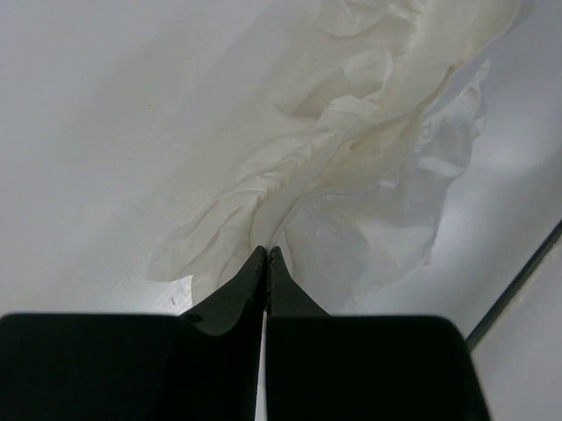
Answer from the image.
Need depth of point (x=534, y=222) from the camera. 15.8 inches
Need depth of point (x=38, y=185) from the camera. 14.5 inches
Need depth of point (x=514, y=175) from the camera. 16.0 inches
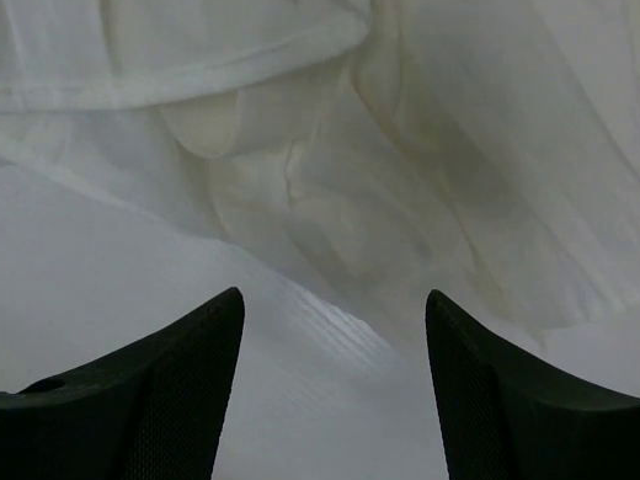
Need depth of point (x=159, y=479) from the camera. 3.4 inches
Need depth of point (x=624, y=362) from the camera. 10.1 inches
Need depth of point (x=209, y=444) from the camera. 4.6 inches
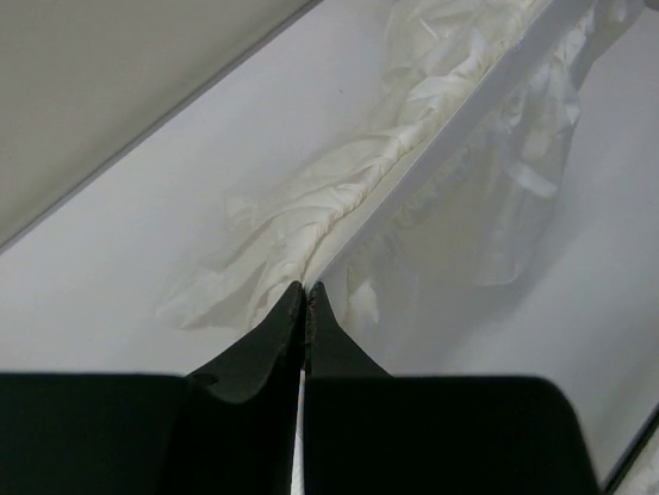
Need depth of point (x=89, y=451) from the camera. 1.2 inches
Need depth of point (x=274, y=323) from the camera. 4.2 inches
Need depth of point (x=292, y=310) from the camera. 4.6 inches
